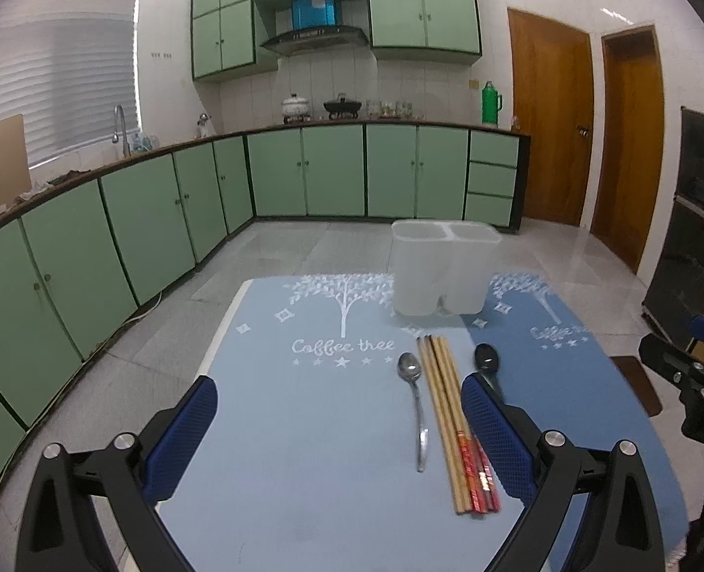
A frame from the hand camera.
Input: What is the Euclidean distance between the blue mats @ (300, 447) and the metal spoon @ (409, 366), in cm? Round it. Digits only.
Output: 16
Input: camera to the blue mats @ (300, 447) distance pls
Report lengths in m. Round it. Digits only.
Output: 0.26
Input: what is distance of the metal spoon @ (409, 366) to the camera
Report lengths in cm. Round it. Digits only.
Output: 34
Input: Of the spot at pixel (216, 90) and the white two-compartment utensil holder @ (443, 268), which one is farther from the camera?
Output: spot at pixel (216, 90)
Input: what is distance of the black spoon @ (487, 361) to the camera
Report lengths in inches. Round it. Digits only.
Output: 13
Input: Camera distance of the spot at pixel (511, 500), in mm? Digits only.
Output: 193
